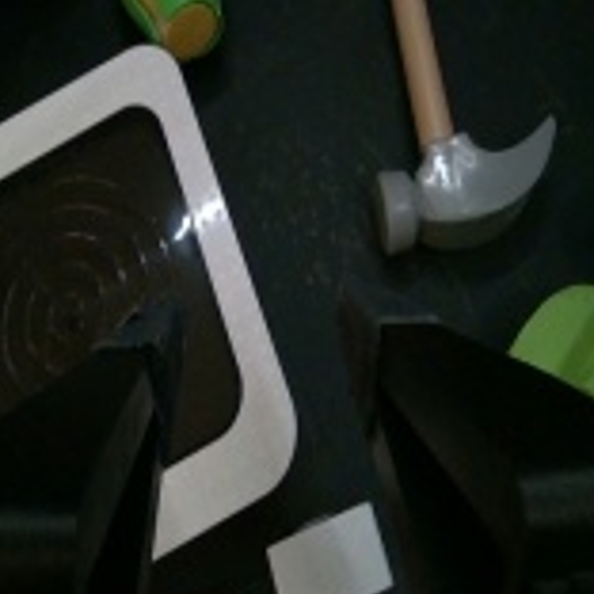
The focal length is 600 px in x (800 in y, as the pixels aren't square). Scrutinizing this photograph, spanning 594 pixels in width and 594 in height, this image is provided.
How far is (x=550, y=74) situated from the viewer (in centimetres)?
27.9

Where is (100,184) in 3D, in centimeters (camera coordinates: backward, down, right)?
(-25.5, -3.7, -8.6)

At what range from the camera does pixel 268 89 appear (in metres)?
0.284

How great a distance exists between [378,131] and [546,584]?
0.217m

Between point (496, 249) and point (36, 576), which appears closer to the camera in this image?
point (36, 576)

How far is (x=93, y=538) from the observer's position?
0.250 feet

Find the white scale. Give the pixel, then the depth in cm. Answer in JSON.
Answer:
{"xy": [66, 272], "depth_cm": 24.8}

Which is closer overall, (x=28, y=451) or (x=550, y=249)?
(x=28, y=451)

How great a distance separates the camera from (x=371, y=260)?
263 mm

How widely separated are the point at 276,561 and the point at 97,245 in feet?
0.403

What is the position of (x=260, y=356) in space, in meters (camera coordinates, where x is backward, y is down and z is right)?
(-0.231, 0.017, -0.014)

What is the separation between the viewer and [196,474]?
0.730 feet

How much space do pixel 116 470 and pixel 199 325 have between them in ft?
0.501

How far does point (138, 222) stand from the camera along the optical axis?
251 mm

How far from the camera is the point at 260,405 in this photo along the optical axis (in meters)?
0.227

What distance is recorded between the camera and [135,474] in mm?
112

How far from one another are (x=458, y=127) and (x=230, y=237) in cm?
11.2

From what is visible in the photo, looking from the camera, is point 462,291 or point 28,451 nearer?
point 28,451
